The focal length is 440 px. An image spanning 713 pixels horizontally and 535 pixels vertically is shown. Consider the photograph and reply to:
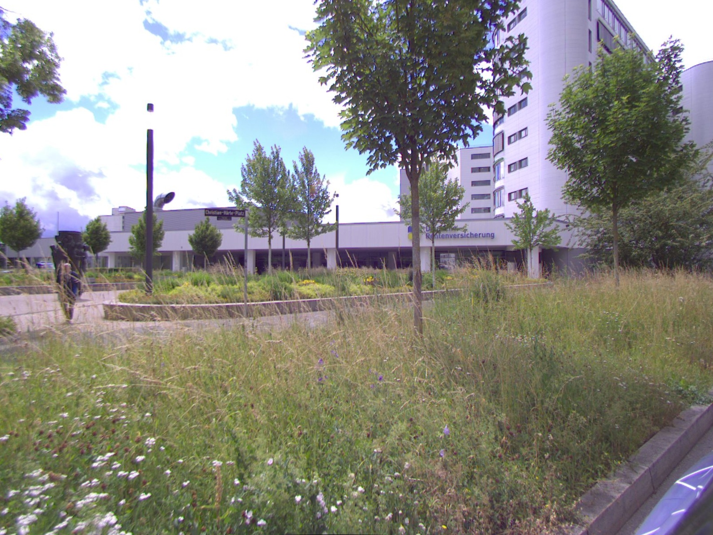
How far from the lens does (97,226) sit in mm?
35622

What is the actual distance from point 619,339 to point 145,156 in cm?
1292

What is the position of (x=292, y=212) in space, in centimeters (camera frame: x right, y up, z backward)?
(-317, 262, -2185)

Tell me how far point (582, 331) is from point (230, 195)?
16.2 m

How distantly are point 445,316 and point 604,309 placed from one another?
8.51ft

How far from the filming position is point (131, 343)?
26.2 feet

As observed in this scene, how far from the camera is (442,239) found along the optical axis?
42776 millimetres

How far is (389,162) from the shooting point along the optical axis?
6432mm

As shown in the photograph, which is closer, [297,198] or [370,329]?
[370,329]

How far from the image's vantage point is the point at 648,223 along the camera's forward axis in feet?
60.0

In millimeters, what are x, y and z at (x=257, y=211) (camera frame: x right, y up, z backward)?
(-4286, 2342, -18827)

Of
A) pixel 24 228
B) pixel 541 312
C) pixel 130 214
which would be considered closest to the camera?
pixel 541 312

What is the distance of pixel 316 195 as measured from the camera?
74.9 ft

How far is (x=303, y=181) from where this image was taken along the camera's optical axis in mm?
22369

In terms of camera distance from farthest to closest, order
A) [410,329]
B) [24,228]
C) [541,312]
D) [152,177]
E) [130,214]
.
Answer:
[130,214] > [24,228] > [152,177] > [541,312] > [410,329]

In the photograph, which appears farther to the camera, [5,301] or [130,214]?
[130,214]

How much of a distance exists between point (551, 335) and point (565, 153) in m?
7.82

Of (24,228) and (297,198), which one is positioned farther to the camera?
(24,228)

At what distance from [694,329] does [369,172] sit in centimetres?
548

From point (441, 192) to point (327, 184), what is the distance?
6.13m

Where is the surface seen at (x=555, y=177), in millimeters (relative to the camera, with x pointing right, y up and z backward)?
(20359, 8885, -46381)

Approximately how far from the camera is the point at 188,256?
55.7 meters

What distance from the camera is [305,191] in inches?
898
